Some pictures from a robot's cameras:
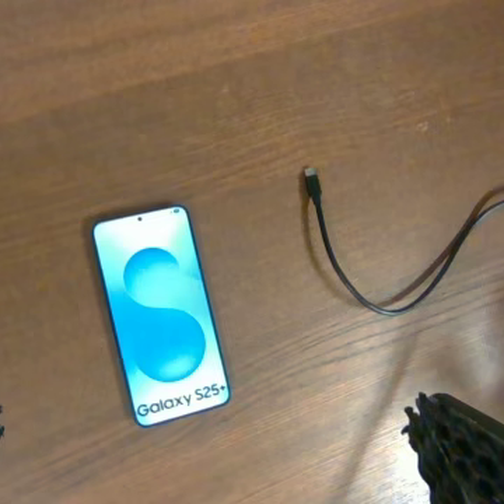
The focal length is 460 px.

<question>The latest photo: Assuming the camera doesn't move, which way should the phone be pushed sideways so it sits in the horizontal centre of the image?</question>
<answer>right</answer>
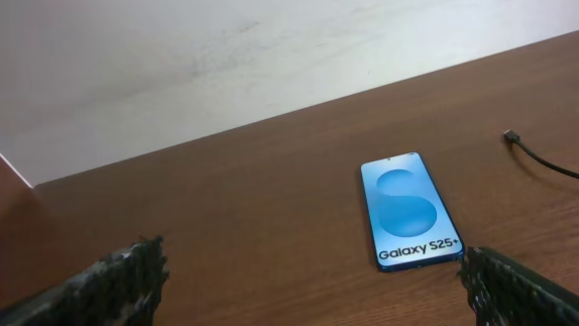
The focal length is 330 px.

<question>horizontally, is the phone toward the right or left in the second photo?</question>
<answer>right</answer>
